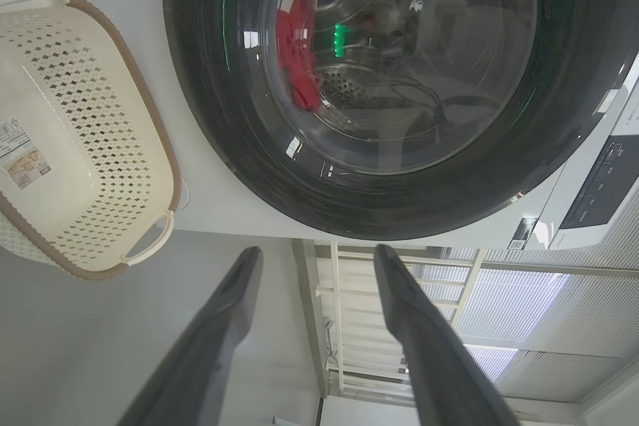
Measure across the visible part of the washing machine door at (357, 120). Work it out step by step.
Actual size: about 46.1 cm
Endpoints: (196, 120), (598, 120)
Size in the image = 598 - 196 = 402 px
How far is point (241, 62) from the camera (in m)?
0.344
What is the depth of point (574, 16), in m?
0.258
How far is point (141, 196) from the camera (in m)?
0.463
